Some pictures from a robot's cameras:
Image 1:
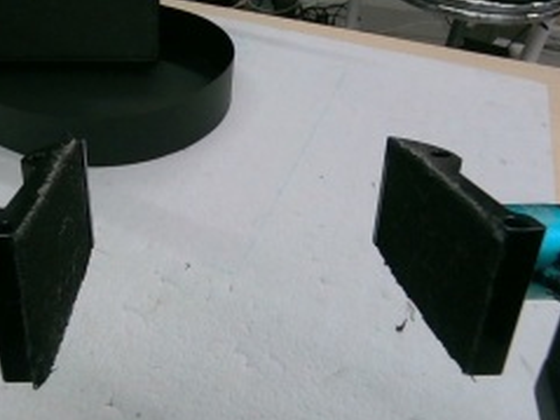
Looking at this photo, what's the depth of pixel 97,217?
Maybe 0.23 m.

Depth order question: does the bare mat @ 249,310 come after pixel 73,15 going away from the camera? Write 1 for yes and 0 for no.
0

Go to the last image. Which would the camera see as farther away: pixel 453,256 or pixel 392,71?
My answer is pixel 392,71.

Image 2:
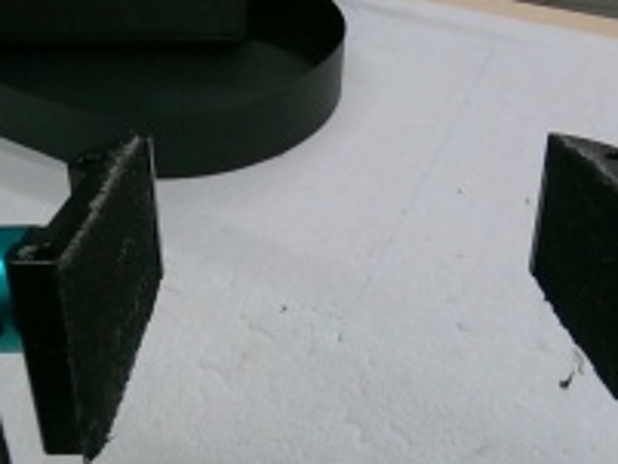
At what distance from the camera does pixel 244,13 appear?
Around 0.33 m.

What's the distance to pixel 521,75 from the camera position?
The camera is 0.33 m from pixel 521,75.

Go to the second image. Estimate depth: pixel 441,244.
It's roughly 0.24 m from the lens.

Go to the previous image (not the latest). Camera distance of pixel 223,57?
Maybe 0.32 m.

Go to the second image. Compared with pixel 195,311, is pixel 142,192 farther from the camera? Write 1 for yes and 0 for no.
0

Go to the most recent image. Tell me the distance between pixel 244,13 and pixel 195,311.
About 0.18 m apart.

